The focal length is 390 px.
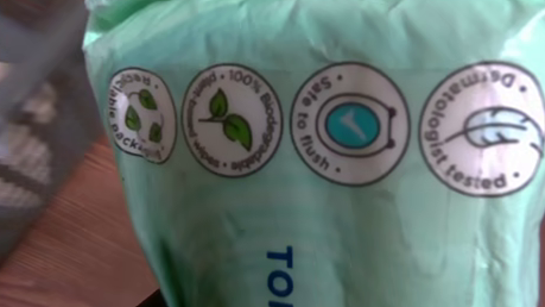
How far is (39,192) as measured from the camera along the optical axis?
0.433m

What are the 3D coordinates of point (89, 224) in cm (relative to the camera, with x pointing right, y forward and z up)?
(-20.7, 46.7, -8.0)

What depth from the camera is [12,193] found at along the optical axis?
16.87 inches

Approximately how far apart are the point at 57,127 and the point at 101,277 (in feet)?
0.573

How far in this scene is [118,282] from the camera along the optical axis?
1.498 feet

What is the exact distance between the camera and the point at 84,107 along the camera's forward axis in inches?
18.42

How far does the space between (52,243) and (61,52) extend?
0.716ft

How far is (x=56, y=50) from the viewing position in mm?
476

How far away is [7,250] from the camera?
17.39 inches

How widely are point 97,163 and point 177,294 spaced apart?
45.3 centimetres

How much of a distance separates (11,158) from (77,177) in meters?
0.067

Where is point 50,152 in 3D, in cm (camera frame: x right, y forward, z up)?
(-24.1, 44.7, 0.1)

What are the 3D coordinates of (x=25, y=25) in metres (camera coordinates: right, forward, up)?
(-0.287, 0.474, 0.150)

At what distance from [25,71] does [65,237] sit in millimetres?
193

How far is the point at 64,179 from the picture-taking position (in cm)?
47.2

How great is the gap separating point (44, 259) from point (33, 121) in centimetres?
15.1

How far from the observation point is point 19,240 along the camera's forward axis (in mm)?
447

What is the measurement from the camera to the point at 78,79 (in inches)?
18.68
